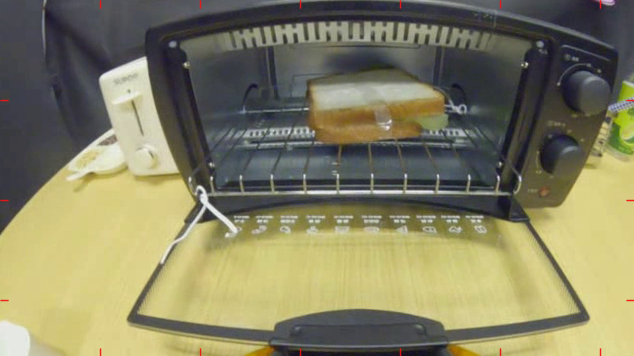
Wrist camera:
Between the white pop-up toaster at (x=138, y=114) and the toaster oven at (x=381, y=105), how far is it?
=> 23.1 centimeters.
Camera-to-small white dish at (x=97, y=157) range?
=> 39.9 centimeters.
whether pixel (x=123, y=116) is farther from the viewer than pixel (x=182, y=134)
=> Yes.
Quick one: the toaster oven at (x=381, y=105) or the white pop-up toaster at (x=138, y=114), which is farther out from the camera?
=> The white pop-up toaster.
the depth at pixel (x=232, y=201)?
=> 23.9 centimeters.
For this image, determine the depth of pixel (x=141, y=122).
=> 28.8 centimeters.
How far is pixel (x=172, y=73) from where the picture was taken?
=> 18.7 centimeters.
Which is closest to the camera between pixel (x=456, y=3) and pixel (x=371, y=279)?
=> Pixel (x=456, y=3).
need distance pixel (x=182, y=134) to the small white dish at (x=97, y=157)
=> 29.5 centimeters.
